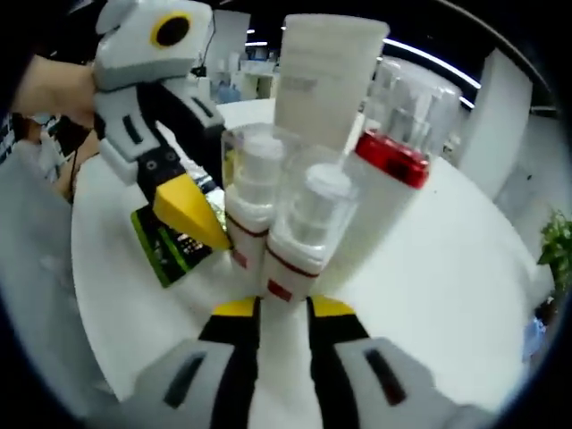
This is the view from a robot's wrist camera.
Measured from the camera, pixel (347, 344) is 59 mm away.
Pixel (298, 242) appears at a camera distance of 69 mm.
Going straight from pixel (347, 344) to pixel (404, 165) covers 76 mm.
